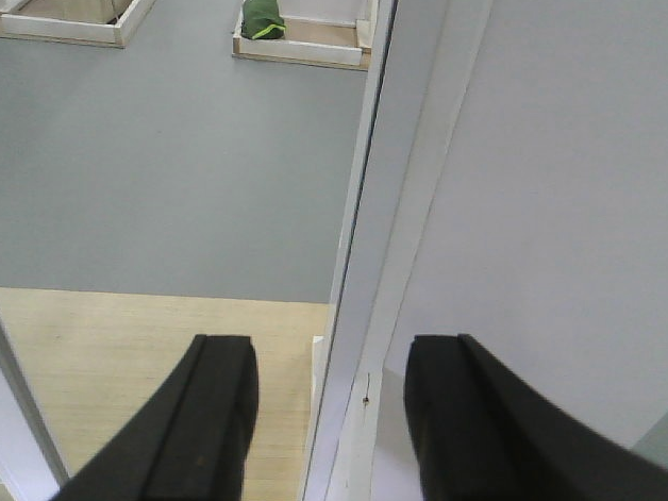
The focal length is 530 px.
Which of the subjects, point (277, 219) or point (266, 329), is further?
point (277, 219)

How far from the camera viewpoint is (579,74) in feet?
1.232

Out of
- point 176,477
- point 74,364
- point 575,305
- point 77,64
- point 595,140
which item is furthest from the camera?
point 77,64

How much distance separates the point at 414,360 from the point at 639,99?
0.374 metres

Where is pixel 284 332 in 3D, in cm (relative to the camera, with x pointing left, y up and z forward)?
(12.8, -20.8, 136.4)

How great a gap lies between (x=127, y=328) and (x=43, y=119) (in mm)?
1058

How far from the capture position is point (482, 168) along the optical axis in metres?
0.424

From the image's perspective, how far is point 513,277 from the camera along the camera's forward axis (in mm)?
516

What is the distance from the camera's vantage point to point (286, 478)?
43.54 inches

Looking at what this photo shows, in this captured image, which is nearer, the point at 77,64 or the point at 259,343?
the point at 259,343

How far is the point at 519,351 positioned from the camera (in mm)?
598

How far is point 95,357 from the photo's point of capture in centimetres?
124.7

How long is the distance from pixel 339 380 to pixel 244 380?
50.8cm

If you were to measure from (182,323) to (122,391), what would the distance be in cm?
21.7

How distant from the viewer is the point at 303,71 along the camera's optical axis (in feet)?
7.991

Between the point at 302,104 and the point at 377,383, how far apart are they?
5.925 ft

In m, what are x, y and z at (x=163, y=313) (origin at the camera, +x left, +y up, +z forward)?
(0.436, -0.159, 1.365)

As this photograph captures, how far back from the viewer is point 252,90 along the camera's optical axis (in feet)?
7.417

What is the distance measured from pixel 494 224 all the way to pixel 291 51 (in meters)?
2.264

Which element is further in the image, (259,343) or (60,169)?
(60,169)

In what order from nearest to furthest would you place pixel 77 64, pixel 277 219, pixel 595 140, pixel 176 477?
pixel 176 477 → pixel 595 140 → pixel 277 219 → pixel 77 64

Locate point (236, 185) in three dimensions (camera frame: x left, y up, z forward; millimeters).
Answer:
(330, 220, 1782)

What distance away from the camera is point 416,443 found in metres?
0.122
